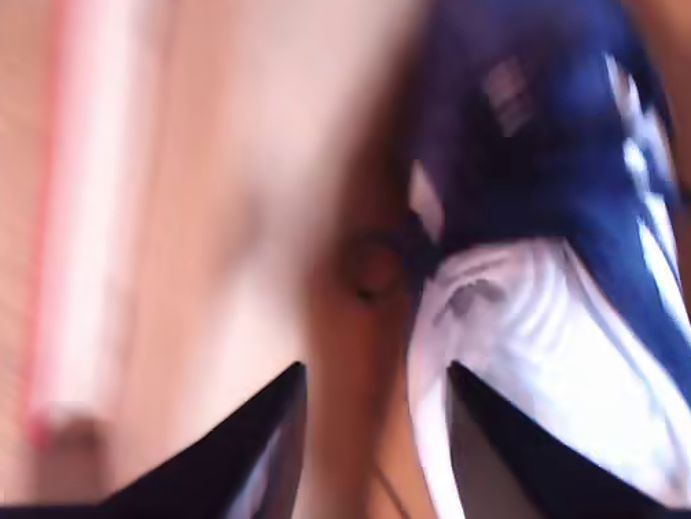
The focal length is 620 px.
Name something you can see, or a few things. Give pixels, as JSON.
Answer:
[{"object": "blue shoe", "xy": [536, 192]}]

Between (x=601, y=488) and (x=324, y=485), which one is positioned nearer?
(x=601, y=488)

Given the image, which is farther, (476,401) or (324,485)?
(324,485)

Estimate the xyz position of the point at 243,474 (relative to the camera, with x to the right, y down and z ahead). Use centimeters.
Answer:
(-1.4, 3.0, 8.8)

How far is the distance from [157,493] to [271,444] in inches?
0.83

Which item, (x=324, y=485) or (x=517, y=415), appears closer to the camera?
(x=517, y=415)

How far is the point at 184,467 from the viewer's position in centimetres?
8.9

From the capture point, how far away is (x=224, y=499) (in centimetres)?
8.1

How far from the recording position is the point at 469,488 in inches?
4.41

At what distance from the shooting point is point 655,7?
0.703ft

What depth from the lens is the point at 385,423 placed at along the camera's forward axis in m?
0.279

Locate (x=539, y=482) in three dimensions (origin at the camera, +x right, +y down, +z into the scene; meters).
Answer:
(0.026, 0.030, 0.084)

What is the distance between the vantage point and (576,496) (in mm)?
80

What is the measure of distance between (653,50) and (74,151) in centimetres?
28.2

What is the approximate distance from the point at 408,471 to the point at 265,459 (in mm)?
191

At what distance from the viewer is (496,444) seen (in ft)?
0.312

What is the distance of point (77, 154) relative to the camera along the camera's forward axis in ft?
1.112
